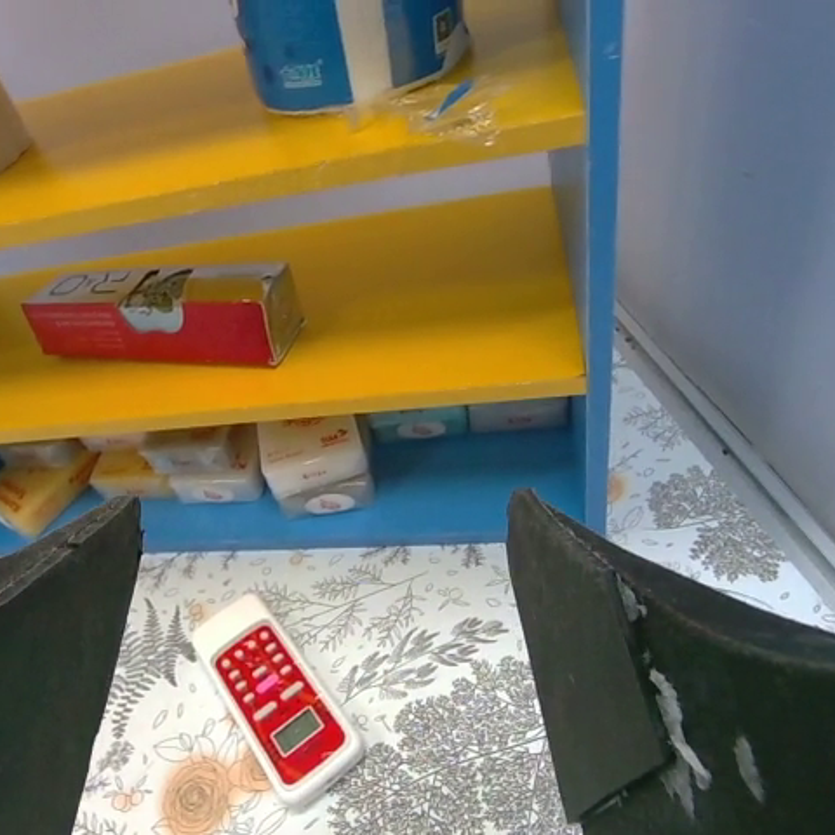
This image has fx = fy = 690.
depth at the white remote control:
15 inches.
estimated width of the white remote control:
2 inches.
